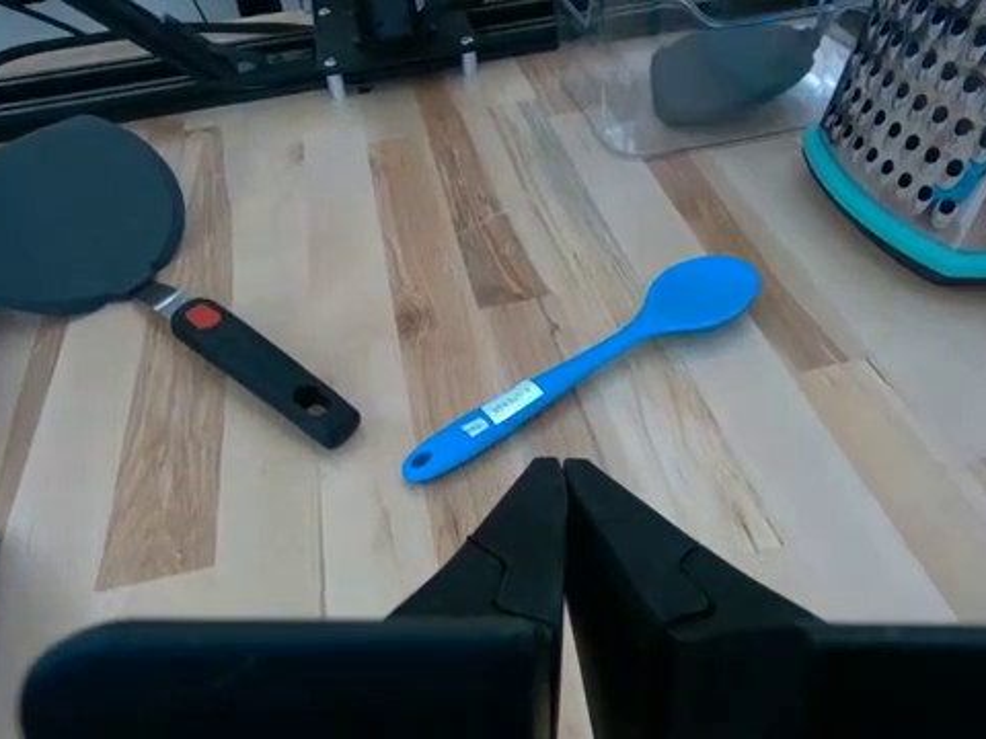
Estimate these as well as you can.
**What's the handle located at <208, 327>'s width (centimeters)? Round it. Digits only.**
2

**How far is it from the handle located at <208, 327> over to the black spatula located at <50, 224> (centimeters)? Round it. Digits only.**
13

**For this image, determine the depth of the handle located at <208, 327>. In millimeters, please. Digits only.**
323

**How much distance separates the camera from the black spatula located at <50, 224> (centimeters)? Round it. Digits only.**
37

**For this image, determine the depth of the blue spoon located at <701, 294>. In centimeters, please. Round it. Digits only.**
33

